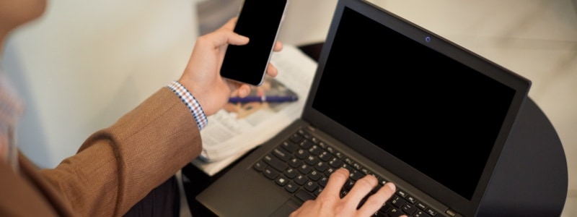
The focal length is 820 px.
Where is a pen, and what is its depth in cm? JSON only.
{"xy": [264, 99], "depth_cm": 133.7}
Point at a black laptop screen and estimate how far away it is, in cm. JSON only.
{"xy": [412, 102], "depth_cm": 112.0}
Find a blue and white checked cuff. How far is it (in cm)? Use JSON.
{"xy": [190, 103], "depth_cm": 117.1}
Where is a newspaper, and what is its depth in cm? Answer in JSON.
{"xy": [257, 116], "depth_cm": 131.6}
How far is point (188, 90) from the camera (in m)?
1.182
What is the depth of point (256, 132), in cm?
127.7
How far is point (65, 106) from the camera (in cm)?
146.1
